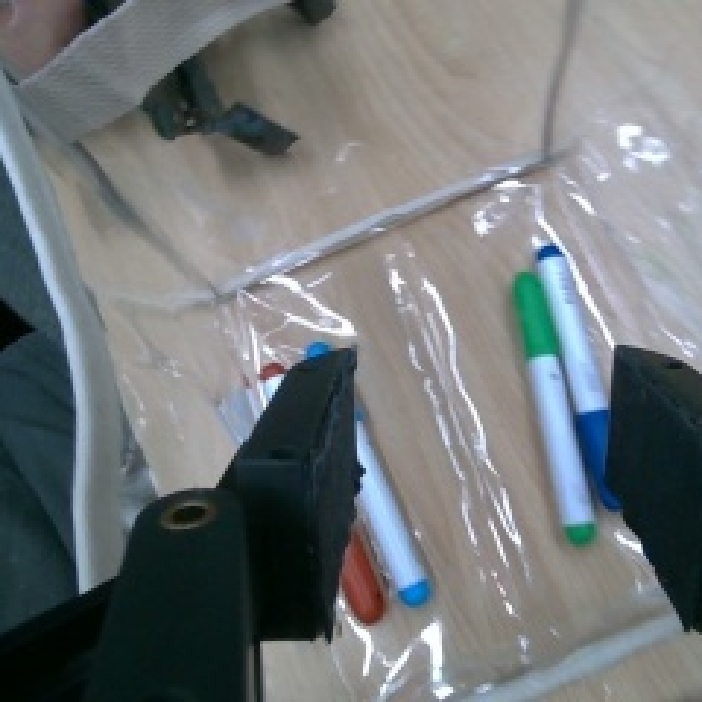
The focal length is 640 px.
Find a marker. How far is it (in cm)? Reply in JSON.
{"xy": [574, 504], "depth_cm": 28.7}
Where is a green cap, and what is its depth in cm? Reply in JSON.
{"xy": [527, 285], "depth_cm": 31.9}
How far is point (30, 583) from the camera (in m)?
0.303
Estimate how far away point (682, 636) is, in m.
0.282
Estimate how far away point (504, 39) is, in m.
0.381
